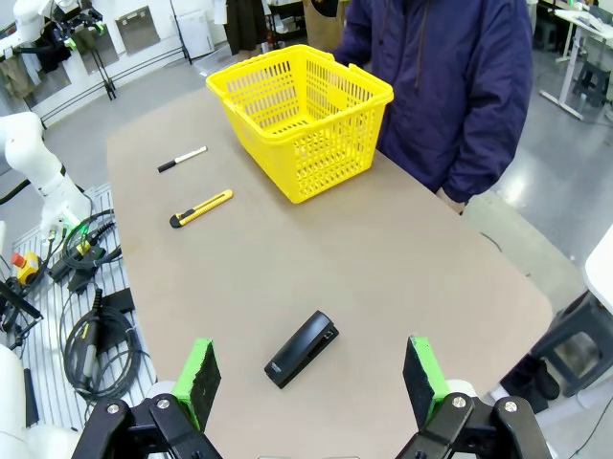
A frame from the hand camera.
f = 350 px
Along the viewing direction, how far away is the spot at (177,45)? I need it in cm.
359.5 cm.
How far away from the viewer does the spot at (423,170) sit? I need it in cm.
77.6 cm.
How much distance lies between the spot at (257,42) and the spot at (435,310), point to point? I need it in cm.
226.1 cm.
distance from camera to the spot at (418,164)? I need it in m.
0.778 m.
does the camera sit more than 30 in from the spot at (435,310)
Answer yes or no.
No.
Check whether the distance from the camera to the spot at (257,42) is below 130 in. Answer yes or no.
Yes.
